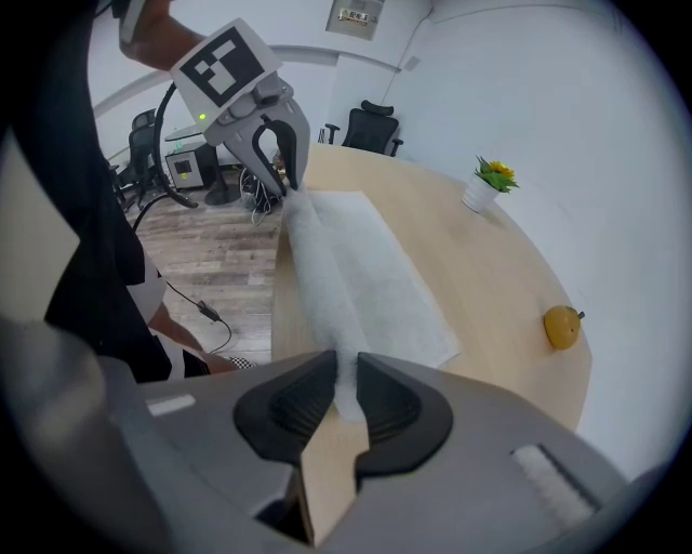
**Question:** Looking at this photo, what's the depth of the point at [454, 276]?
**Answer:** 8.6 in

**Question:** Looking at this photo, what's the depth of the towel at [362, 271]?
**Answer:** 6.4 in

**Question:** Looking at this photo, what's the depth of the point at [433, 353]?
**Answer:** 5.6 in

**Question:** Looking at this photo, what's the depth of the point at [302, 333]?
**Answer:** 5.2 in

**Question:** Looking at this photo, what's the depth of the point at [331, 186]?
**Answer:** 11.6 in

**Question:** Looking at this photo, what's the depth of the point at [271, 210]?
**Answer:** 55.4 in

